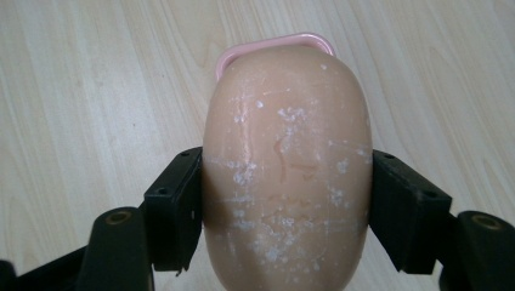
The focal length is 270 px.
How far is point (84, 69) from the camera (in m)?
0.21
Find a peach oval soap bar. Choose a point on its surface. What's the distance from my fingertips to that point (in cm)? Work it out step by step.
Where the fingertips would meet: pixel (277, 160), depth ~ 11.2 cm
Peach oval soap bar: pixel (287, 155), depth ~ 6.8 cm
Forward = object depth - fingertip depth = 6.8 - 11.2 = -4.4 cm
Right of the fingertips ~ -0.1 cm
Down from the fingertips ~ -0.4 cm
Total distance = sqrt(forward**2 + right**2 + down**2) = sqrt((-4.4)**2 + (-0.1)**2 + (-0.4)**2) = 4.4 cm
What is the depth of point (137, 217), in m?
0.06
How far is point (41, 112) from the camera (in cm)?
20.8
